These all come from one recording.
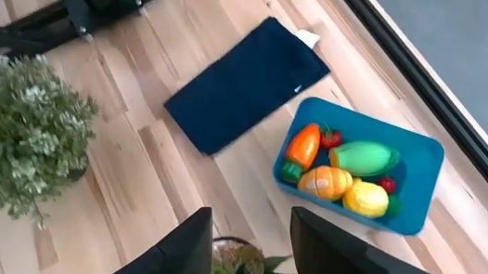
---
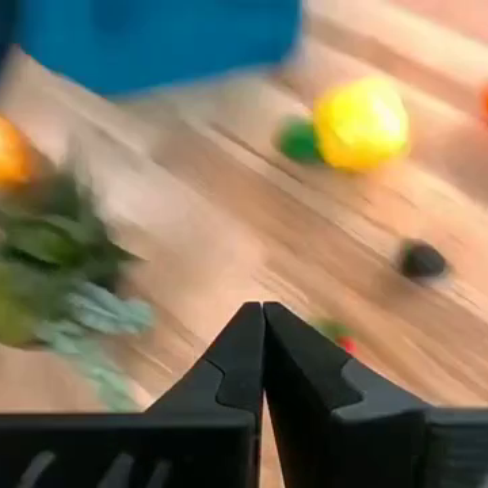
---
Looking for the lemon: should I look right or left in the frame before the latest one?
Right

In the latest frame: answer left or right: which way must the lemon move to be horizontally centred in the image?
Left

